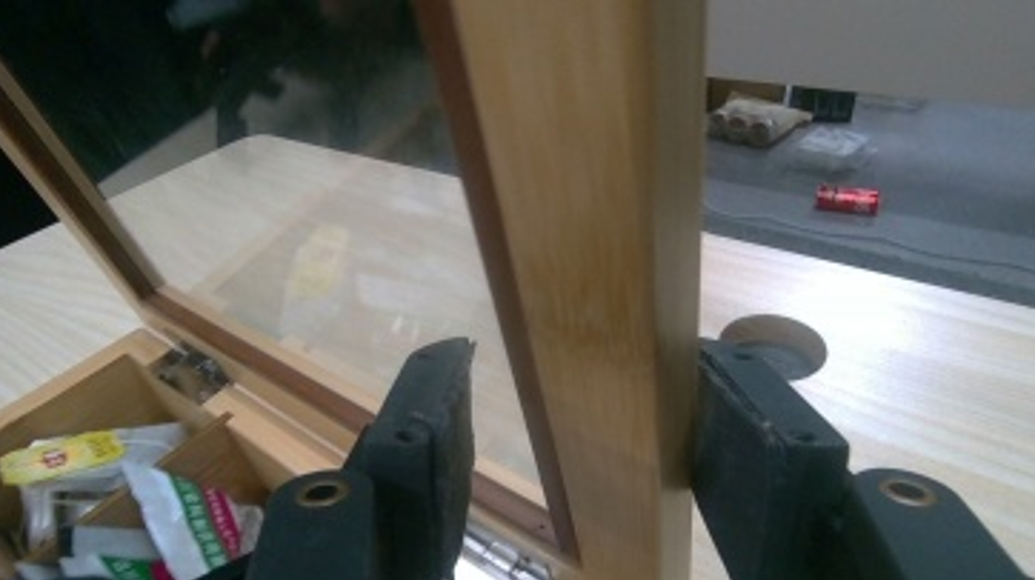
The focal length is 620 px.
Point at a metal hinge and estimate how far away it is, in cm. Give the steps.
Pixel: (192, 375)
Endpoints: (180, 392), (205, 354)
Span in pixels = sqrt((205 - 180)**2 + (392 - 354)**2) = 45 px
Real span ~ 1.6 cm
Distance = focal length * real span / span in pixels = 620 * 1.6 / 45 = 22.0 cm
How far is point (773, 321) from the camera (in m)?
0.318
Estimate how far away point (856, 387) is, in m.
0.277
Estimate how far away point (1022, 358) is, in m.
0.278
